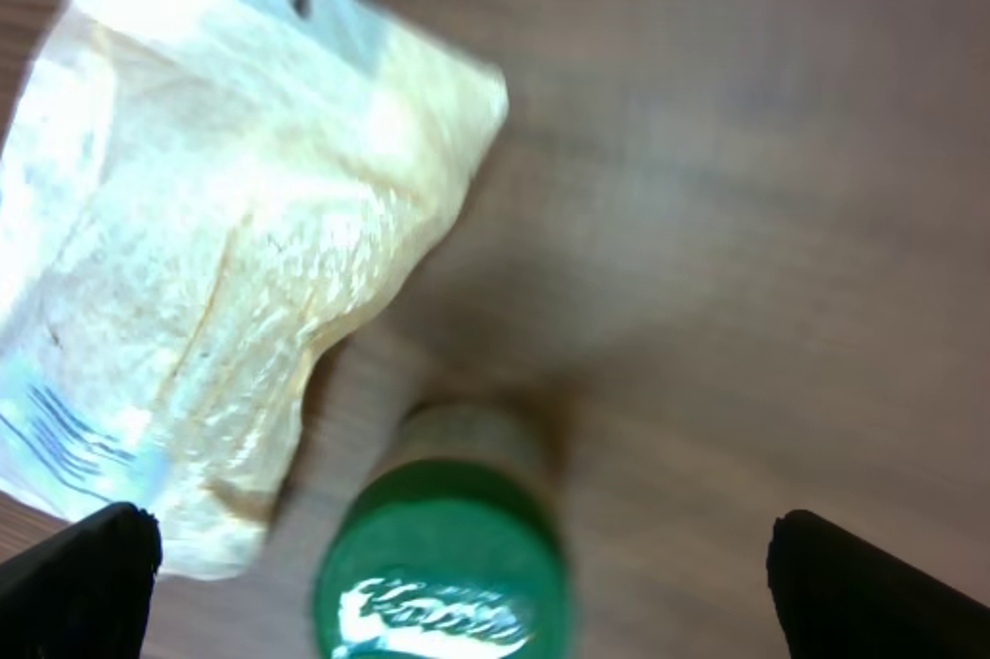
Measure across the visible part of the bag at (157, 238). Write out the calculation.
Actual span: about 13.7 cm
Endpoints: (0, 163), (351, 331)
Span in the image = sqrt((351 - 0)^2 + (331 - 163)^2) = 389 px
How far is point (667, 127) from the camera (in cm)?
21.1
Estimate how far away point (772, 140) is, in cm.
20.9
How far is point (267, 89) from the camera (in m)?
0.199
